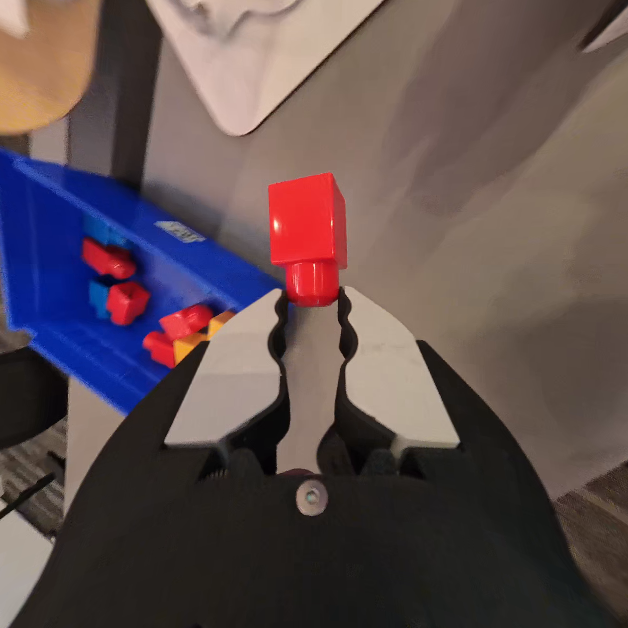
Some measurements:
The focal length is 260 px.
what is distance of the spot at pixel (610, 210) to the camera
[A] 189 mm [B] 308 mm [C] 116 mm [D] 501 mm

A

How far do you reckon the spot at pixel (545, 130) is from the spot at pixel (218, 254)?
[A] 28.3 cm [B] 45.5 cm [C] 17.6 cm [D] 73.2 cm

A

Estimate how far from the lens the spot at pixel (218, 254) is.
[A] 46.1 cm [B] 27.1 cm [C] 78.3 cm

B

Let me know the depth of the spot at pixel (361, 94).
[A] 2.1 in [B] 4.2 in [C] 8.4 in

C

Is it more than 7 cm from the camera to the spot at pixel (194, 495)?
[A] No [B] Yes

A

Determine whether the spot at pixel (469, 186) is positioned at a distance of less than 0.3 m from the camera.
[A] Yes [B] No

A

